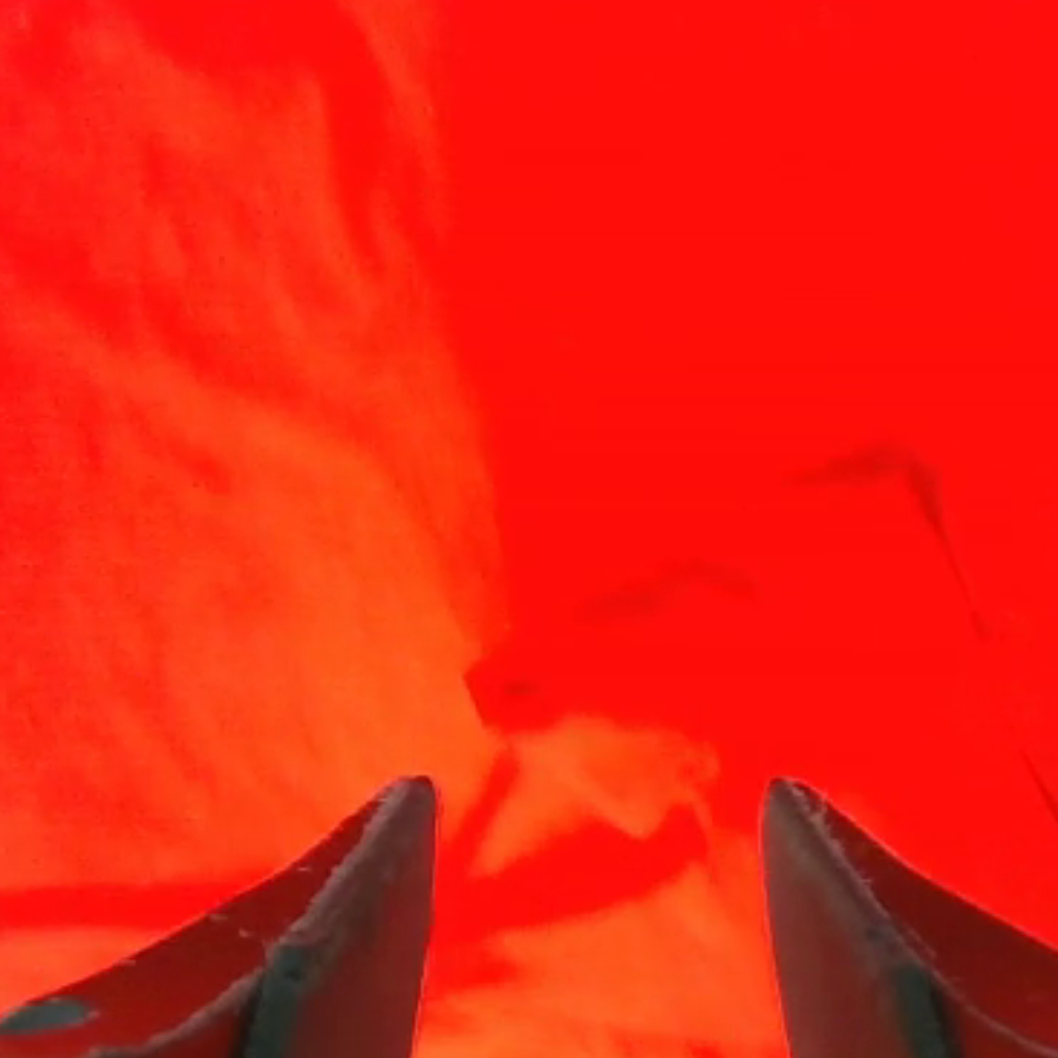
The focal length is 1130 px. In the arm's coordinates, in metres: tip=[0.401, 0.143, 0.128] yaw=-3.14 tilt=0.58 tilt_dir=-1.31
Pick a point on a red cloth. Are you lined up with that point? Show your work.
Red cloth: pixel (618, 390)
Spot straight below the gripper: (684, 589)
Gap right in the picture ~ -0.015 m
Gap up in the picture ~ 0.044 m
Picture right, in the arm's axes = (cos(yaw), sin(yaw)) = (cos(-3.14), sin(-3.14)) = (-1.000, -0.002)
Picture up, in the arm's axes = (-sin(yaw), cos(yaw)) = (0.002, -1.000)
Move = gap right * picture right + gap up * picture up = -0.015 * (-1.000, -0.002) + 0.044 * (0.002, -1.000) = (0.015, -0.044) m
Target = tip + move = (0.401, 0.143) + (0.015, -0.044) = (0.416, 0.099) m
Distance to move = sqrt(0.015**2 + (-0.044)**2) = 0.046 m
Lined up (within 0.02 m)? 0.046 >= 0.02, so no
